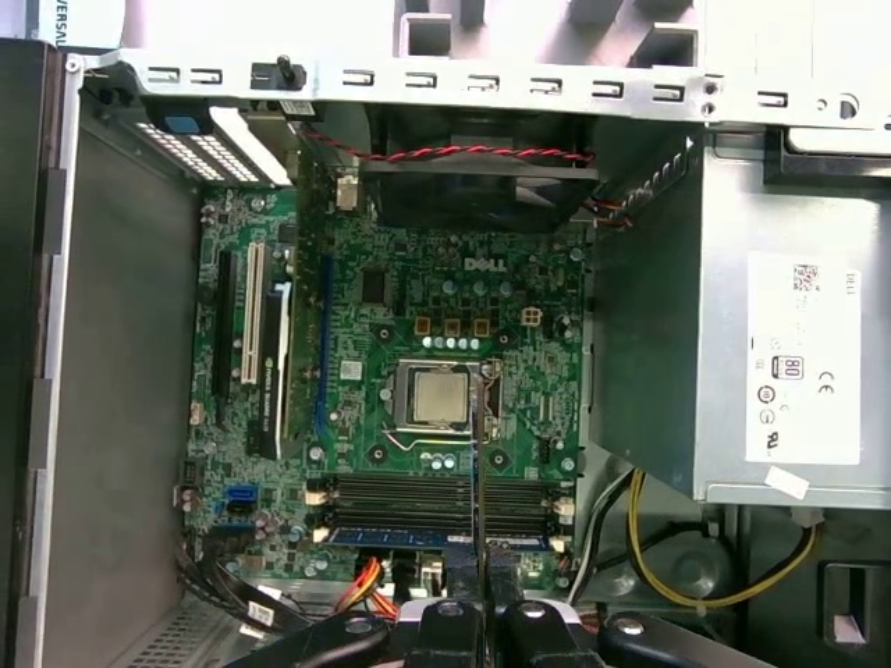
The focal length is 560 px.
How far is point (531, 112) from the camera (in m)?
0.197
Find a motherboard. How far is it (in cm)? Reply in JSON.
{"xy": [379, 362], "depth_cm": 34.6}
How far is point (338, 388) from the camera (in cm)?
34.5
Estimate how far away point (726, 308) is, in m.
0.207
